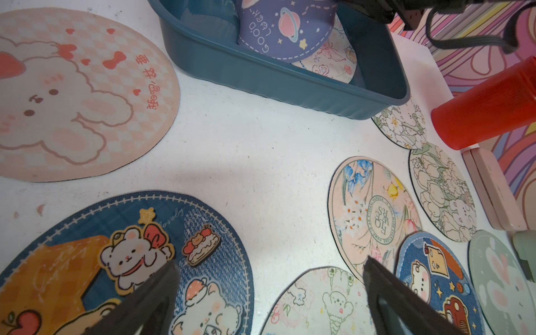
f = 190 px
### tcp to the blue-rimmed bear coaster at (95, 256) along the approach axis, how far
~3.7 centimeters

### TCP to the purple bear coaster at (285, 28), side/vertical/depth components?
2.4 centimeters right, 12.9 centimeters up, 25.6 centimeters forward

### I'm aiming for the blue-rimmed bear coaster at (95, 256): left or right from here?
Left

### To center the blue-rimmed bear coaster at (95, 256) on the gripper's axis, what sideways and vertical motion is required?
13.4 centimeters left, 3.6 centimeters down

